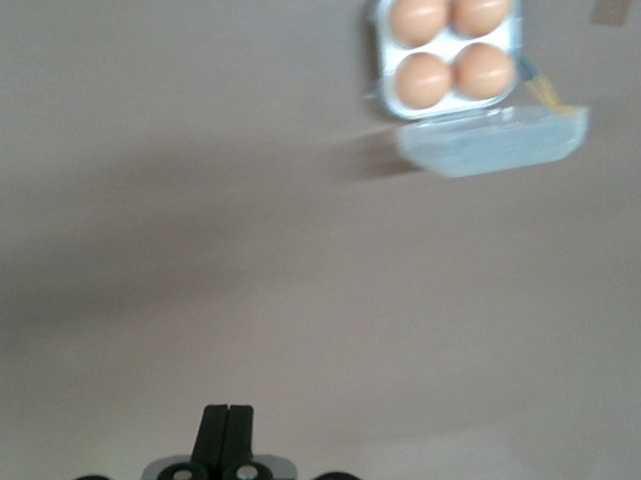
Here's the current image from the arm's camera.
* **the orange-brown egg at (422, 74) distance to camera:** 370 millimetres
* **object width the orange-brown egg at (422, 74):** 40 millimetres
